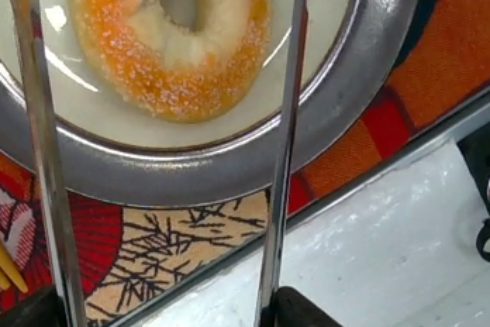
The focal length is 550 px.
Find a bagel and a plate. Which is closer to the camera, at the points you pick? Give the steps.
Bagel: at (185, 73), depth: about 22.6 cm
Plate: at (126, 157), depth: about 25.2 cm
Comparison: 22.6 < 25.2
Closer: bagel
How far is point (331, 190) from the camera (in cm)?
28.8
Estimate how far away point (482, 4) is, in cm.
26.7
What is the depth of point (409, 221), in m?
0.306
